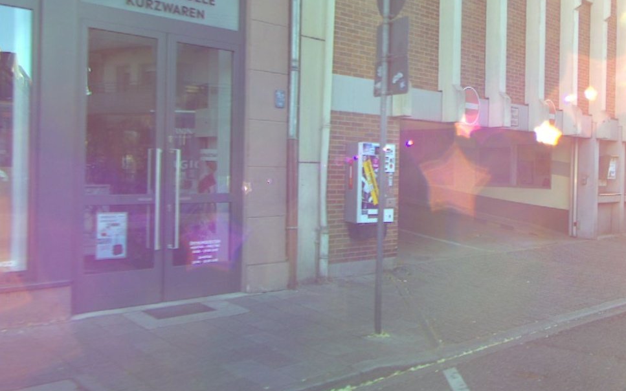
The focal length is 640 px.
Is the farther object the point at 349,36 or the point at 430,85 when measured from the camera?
the point at 430,85

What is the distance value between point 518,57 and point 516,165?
4000 millimetres

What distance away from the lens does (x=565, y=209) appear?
47.0 ft

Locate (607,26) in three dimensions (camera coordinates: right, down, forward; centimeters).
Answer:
(606, -336, 1332)

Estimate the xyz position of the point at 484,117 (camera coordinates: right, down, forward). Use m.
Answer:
(2.86, -1.26, 10.80)

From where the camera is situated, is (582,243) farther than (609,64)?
No

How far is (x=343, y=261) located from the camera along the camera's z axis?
8.52m

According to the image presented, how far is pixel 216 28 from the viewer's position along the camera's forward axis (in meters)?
7.00

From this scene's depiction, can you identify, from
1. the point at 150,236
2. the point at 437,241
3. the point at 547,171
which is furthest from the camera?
the point at 547,171

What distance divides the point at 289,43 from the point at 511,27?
18.0 feet

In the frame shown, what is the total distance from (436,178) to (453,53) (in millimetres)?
7331

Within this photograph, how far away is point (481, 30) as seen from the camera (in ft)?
35.5

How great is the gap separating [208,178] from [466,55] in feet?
16.3

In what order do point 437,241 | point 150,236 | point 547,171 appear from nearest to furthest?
point 150,236 < point 437,241 < point 547,171

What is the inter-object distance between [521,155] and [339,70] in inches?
326

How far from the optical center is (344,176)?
846cm

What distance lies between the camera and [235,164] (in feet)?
23.8

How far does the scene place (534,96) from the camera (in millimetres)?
11734

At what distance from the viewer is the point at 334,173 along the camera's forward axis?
328 inches

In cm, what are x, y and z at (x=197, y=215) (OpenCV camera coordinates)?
(-153, 25, 842)

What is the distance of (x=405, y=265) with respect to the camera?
9.31 metres

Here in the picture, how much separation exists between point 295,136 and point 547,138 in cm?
886

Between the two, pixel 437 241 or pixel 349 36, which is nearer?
pixel 349 36
